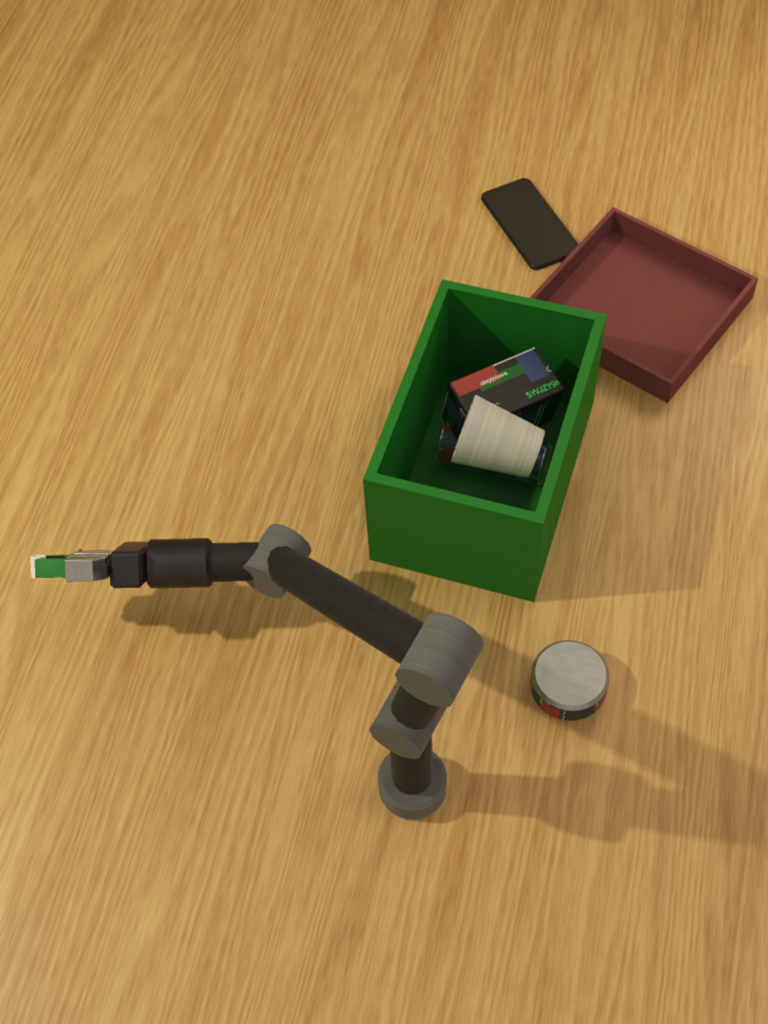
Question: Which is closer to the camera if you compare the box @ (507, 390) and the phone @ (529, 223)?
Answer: Comparing how far the box @ (507, 390) and the phone @ (529, 223) are from the camera, the nearer is the box.

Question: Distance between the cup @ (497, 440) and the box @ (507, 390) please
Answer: The direct distance between the cup @ (497, 440) and the box @ (507, 390) works out to 0.12 meters.

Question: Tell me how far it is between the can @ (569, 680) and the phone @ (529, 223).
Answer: The distance of the can @ (569, 680) from the phone @ (529, 223) is about 0.71 meters.

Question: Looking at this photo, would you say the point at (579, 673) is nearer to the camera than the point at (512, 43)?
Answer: yes

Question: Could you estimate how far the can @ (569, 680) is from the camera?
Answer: The photo places the can @ (569, 680) at a depth of 1.49 meters.

